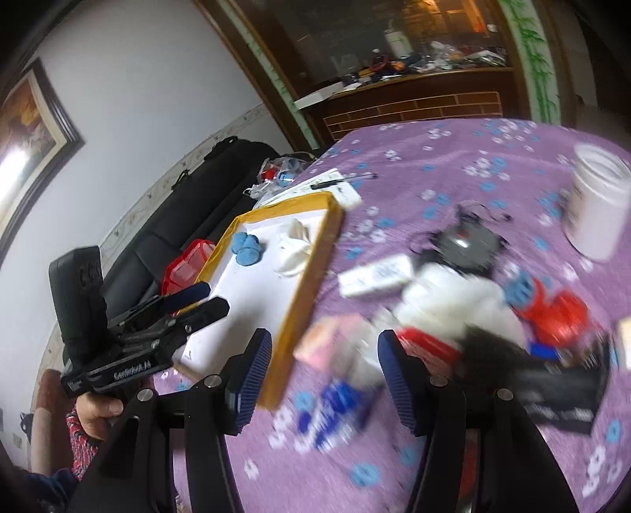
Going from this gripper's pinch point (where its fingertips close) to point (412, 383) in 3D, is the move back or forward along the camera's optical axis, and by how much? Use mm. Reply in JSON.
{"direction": "back", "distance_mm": 53}

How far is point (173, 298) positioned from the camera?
0.217 m

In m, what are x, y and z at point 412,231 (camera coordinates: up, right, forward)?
(0.051, 0.119, 0.297)

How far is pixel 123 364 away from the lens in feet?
0.367

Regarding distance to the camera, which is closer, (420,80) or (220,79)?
(420,80)

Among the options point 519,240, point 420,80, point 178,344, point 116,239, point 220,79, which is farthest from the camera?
point 220,79

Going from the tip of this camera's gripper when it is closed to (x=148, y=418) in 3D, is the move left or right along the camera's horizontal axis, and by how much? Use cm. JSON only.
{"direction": "left", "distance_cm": 5.7}

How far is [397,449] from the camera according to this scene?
5.89 inches

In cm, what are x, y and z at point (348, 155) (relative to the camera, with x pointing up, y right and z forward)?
(28.5, 6.8, 54.9)

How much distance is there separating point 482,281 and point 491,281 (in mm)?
11

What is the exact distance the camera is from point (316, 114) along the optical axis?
1.257m

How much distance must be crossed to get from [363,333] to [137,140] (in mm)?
1631

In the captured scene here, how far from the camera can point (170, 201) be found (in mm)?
1142

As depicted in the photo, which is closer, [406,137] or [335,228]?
[335,228]

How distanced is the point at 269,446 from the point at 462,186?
0.424 m

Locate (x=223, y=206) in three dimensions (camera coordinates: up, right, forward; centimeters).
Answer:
(36.3, -54.9, 125.2)

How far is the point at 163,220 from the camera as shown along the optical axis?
3.559 ft

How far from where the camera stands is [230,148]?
131.4cm

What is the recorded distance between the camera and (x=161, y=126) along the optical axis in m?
1.079

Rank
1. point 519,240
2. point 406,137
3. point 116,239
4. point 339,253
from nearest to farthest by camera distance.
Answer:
point 519,240, point 339,253, point 406,137, point 116,239

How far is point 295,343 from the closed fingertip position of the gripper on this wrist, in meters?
0.132

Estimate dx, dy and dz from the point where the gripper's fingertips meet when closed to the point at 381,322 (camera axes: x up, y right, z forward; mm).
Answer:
(-5, 48, 59)

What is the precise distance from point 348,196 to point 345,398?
0.343 meters

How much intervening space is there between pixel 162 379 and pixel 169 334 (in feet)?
0.968

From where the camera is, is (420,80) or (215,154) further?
(215,154)

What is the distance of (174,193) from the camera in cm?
117.4

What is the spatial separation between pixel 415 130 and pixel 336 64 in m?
1.081
